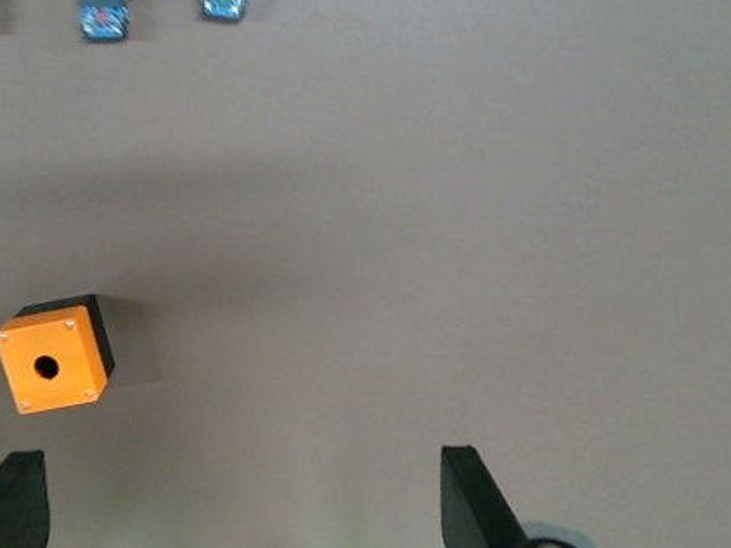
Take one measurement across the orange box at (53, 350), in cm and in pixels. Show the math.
True size ≈ 9.4 cm
Edges: (41, 304), (69, 405)
Apparent size = sqrt((69 - 41)^2 + (405 - 304)^2) = 105 px
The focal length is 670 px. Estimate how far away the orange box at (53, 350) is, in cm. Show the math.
Distance from the camera = focal length * true size / apparent size = 670 * 9.4 / 105 = 60.0 cm
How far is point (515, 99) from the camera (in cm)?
58.5
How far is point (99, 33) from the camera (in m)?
0.550
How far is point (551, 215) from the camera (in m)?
0.608
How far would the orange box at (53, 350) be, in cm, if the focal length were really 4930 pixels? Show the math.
Distance from the camera = focal length * true size / apparent size = 4930 * 9.4 / 105 = 441.4 cm
